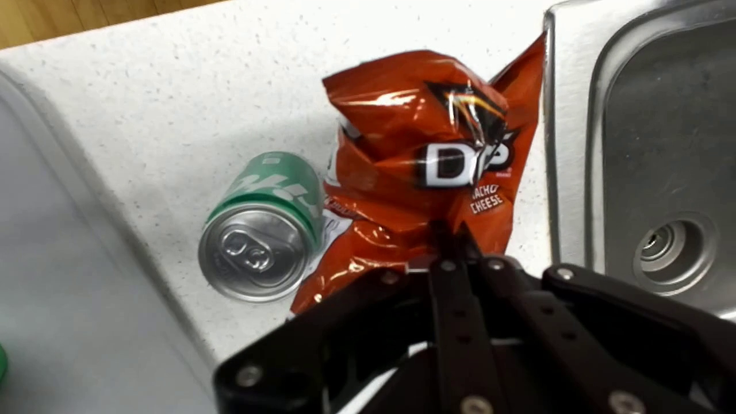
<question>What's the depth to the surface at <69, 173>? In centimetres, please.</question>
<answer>~25.7 cm</answer>
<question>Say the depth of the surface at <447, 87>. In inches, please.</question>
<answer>~5.7 in</answer>
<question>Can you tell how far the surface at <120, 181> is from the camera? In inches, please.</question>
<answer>~11.0 in</answer>
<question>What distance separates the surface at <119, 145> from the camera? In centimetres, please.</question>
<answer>~27.3 cm</answer>
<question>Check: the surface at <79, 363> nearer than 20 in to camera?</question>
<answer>yep</answer>
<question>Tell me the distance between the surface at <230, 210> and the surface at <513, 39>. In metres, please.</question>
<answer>~0.216 m</answer>
